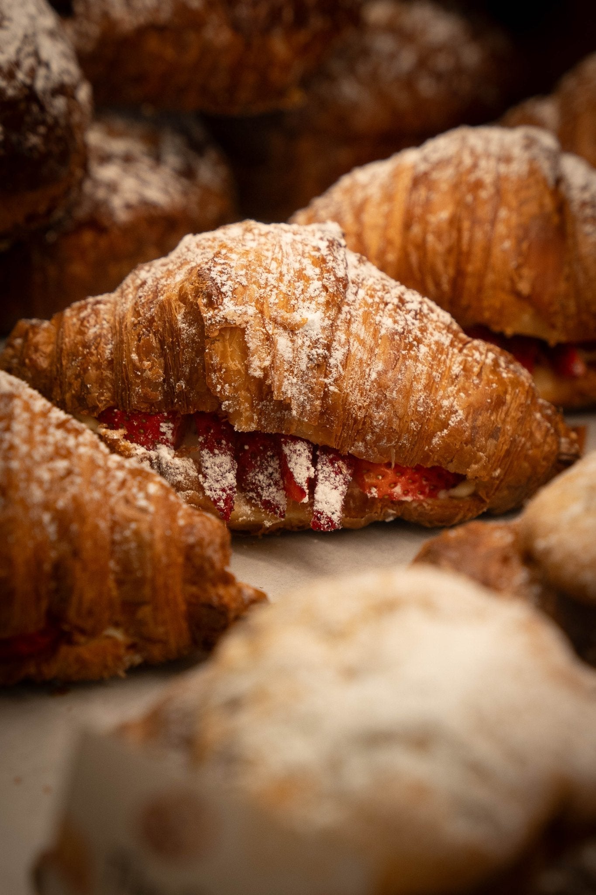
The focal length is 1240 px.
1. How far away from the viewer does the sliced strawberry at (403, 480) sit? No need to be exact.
roughly 32 cm
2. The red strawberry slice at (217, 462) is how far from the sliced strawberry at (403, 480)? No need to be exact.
roughly 5 cm
